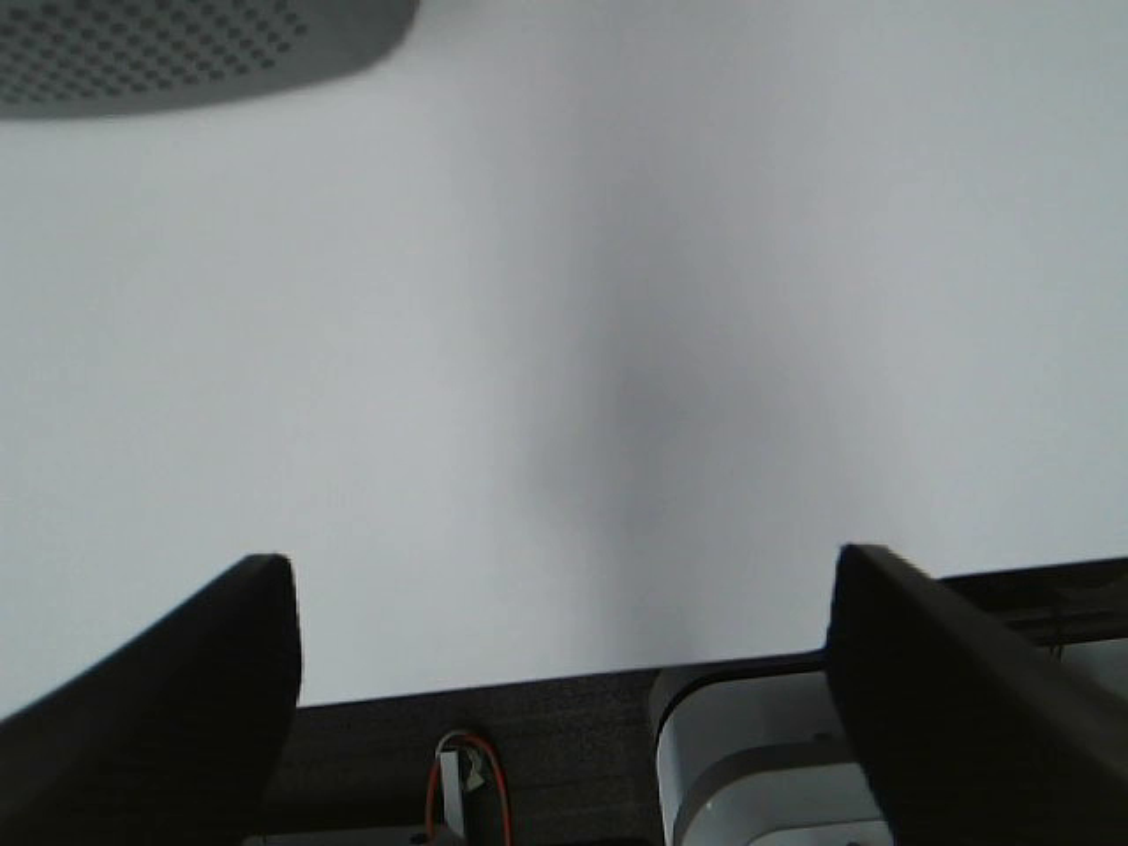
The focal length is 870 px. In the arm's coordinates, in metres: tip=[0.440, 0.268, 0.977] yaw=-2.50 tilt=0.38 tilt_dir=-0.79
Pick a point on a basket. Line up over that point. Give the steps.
Basket: pixel (194, 46)
Going straight down, the gripper lands at: (580, 467)
Gap right in the picture ≈ -0.139 m
Gap up in the picture ≈ 0.151 m
Picture right, in the arm's axes = (cos(yaw), sin(yaw)) = (cos(-2.50), sin(-2.50)) = (-0.801, -0.598)
Picture up, in the arm's axes = (-sin(yaw), cos(yaw)) = (0.598, -0.801)
Move = gap right × picture right + gap up × picture up = -0.139 × (-0.801, -0.598) + 0.151 × (0.598, -0.801) = (0.202, -0.038) m
Goal = tip + move = (0.440, 0.268) + (0.202, -0.038) = (0.642, 0.230) m
Length of the move = √(0.202² + (-0.038)²) = 0.206 m
Lined up to begin with (within 0.02 m)? 0.206 ≥ 0.02, so no
